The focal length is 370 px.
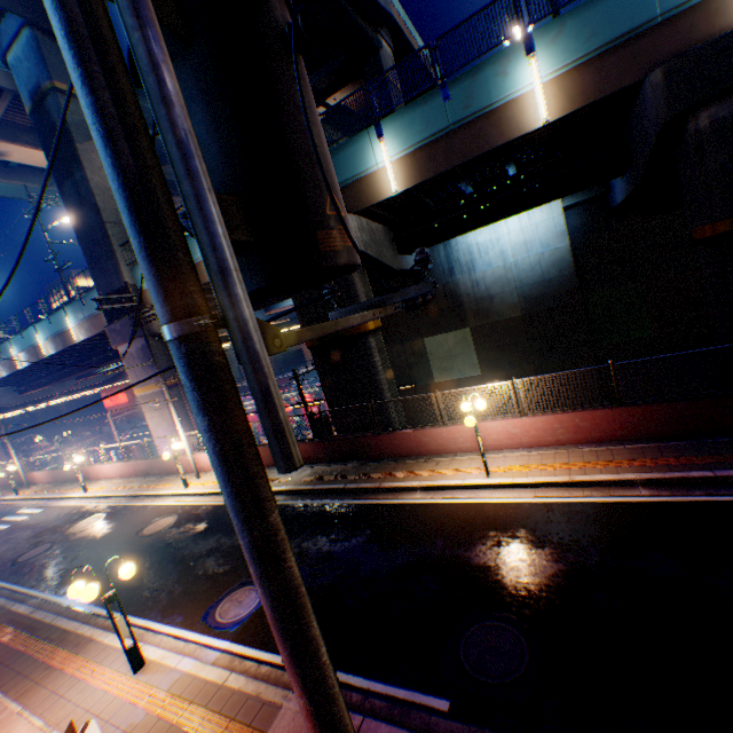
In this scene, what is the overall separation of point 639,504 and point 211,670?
30.0 feet

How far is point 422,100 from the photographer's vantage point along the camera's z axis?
12.4 m

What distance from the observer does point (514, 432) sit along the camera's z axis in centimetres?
1144

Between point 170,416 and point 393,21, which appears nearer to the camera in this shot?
point 170,416

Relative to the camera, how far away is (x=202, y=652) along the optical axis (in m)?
7.38

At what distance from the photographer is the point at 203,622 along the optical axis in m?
8.25

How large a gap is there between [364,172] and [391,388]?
8587 millimetres

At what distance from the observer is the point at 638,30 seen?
9.73 meters

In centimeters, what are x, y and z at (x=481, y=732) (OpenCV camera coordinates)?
(148, 470, 471)

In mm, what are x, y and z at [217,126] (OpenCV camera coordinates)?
(-751, -1206, 1842)

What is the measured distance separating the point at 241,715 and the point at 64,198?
88.1 ft

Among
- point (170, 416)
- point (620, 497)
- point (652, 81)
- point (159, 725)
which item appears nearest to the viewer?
point (159, 725)

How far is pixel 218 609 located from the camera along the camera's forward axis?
28.0ft

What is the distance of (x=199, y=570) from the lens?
408 inches

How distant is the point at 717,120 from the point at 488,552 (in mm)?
11706

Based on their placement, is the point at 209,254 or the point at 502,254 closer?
the point at 209,254

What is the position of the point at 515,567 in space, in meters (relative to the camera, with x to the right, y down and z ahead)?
(2.94, 3.95, 7.20)

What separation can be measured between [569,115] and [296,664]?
46.8 feet

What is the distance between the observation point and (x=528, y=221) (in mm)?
19562

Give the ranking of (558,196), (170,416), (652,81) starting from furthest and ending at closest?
(170,416)
(558,196)
(652,81)

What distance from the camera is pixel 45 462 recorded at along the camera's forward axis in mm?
45250

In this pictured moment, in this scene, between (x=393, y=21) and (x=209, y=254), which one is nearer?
(x=209, y=254)

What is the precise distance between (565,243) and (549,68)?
32.8 feet
